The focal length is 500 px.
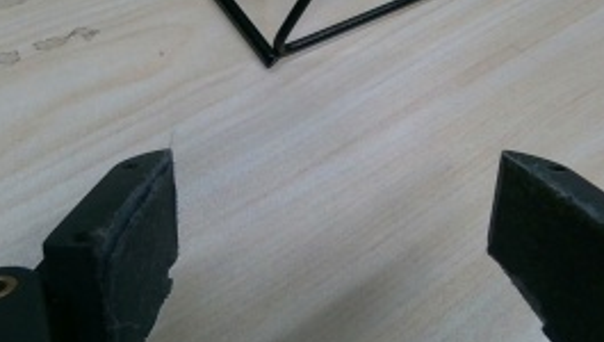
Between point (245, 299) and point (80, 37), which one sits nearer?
point (245, 299)

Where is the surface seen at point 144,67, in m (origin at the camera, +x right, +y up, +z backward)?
(-0.048, 0.032, -0.149)

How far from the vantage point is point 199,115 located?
145 mm

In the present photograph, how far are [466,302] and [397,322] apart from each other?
0.020 m

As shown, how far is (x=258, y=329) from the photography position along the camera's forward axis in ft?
0.396

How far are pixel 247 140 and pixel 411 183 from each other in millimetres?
50

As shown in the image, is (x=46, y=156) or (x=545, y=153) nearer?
(x=46, y=156)

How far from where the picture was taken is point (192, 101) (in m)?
0.147

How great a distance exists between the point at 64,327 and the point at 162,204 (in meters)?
0.026

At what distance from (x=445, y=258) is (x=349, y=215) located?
0.029m

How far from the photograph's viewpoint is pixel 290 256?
0.428ft

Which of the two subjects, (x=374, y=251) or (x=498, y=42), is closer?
(x=374, y=251)

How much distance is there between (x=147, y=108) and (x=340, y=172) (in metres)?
0.059

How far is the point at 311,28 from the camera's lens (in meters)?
0.169

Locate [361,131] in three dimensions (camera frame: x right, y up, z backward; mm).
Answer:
(18, 12, -153)

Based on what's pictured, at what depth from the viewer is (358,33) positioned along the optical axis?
17.2cm

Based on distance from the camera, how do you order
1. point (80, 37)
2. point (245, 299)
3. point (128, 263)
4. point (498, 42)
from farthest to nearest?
point (498, 42) > point (80, 37) > point (245, 299) > point (128, 263)

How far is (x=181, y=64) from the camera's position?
0.499 feet

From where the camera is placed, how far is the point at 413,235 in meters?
0.140

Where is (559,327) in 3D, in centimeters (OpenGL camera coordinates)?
(4.2, -2.6, -8.2)

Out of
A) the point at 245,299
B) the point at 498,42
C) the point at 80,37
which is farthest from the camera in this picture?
the point at 498,42

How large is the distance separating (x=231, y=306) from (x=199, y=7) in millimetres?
99

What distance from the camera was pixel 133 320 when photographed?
0.074 meters
